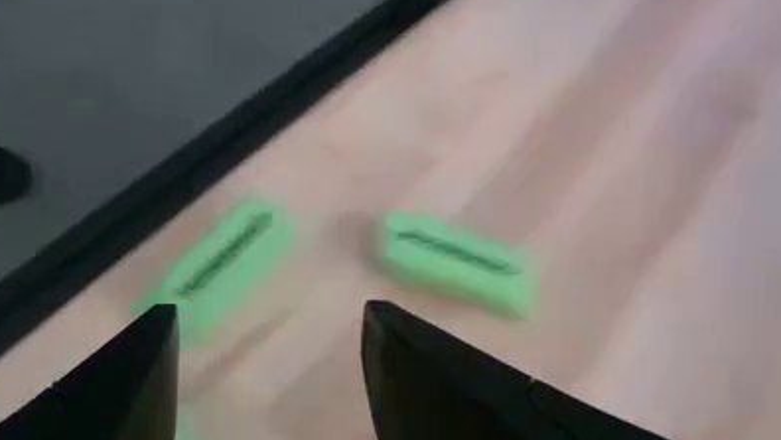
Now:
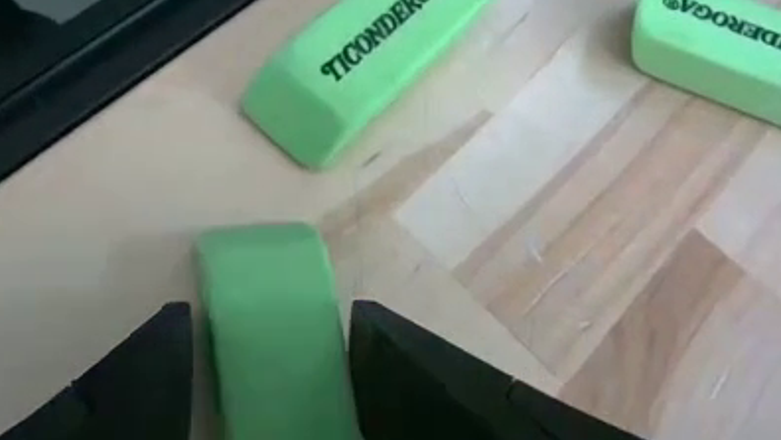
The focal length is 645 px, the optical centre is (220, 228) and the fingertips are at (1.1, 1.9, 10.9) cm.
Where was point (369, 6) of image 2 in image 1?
[211, 252]
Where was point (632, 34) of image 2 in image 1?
[378, 256]
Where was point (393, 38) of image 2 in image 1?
[228, 269]
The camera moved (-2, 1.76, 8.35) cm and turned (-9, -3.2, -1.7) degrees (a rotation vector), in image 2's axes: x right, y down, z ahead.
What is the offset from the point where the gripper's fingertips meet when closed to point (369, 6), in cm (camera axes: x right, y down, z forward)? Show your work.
Match in image 1: (211, 252)
Lens distortion: small
With the camera's turn undone = (211, 252) rotated by (9, 3.2, 1.7) degrees = (248, 151)
Shift in y = 151 - 6 = 145 px
Pixels from centre = 151 - 228 = -77 px
Depth = (focal length * move down - pixels from centre * move ahead) / shift = (645 * 1.76 - (-77) * 8.35) / 145 = (1135.2 - (-642.95)) / 145 = 1778.15 / 145 = 12.3 cm
Right of the camera = (x - centre x) * depth / focal length = (369 - 220) * 12.3 / 645 = 2.8 cm
Down from the camera = (y - centre y) * depth / focal length = (6 - 228) * 12.3 / 645 = -4.2 cm
From the fingertips = (right, down, depth) - fingertips = (2.8, -4.2, 12.3) - (1.1, 1.9, 10.9) = (1.7, -6.1, 1.4) cm
Between the fingers? no
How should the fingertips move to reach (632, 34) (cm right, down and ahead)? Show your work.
Match in image 1: (378, 256)
Lens distortion: small
With the camera's turn undone = (378, 256) rotated by (9, 3.2, 1.7) degrees = (418, 159)
Shift in x = 418 - 632 = -214 px
Pixels from centre = 418 - 220 = 198 px
Depth = (focal length * move right - pixels from centre * move ahead) / shift = (645 * (-2) - 198 * 8.35) / (-214) = (-1290 - 1653.3) / (-214) = -2943.3 / (-214) = 13.8 cm
Right of the camera ≈ 9.0 cm
Down from the camera ≈ -4.2 cm
From the fingertips = (right, down, depth) - fingertips = (9.0, -4.2, 13.8) - (1.1, 1.9, 10.9) = (7.9, -6.1, 2.9) cm
Between the fingers? no
